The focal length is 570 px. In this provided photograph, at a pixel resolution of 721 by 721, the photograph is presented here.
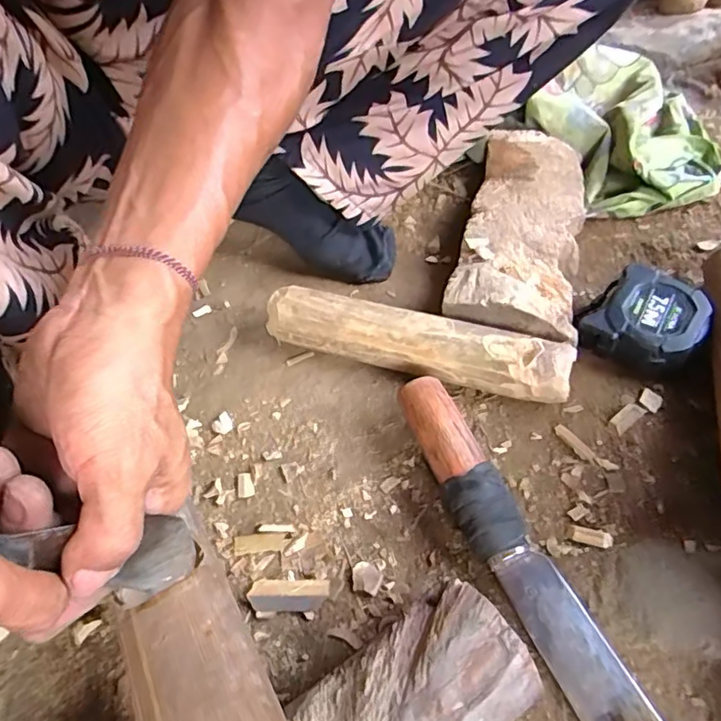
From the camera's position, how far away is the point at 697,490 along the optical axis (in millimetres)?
385

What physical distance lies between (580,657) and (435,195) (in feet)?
1.635

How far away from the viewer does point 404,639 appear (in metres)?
0.291

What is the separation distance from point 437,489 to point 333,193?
0.285 m

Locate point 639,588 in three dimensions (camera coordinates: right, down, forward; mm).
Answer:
(163, 133, 326)

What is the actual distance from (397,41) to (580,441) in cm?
31.1

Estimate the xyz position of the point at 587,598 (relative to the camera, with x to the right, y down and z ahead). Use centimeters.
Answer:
(13.5, 14.1, 33.1)

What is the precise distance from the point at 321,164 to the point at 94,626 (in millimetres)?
400

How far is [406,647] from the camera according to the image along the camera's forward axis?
0.940 feet

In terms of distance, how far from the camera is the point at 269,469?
16.80 inches

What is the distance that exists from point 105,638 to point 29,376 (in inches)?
7.97

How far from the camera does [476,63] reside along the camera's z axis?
42.3cm

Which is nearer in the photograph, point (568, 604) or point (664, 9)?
point (568, 604)

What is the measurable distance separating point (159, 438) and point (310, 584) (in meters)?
0.186

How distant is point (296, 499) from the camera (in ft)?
1.340

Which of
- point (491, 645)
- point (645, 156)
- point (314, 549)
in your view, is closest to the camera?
point (491, 645)

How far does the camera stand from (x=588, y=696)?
298 mm

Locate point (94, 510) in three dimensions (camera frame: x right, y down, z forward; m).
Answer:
(-0.097, 0.056, 0.209)

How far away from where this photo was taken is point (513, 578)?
0.341 metres

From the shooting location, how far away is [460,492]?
0.360m

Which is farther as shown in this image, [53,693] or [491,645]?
[53,693]

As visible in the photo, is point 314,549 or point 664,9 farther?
point 664,9

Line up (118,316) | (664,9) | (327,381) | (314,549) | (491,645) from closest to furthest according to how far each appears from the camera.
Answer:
(118,316) < (491,645) < (314,549) < (327,381) < (664,9)
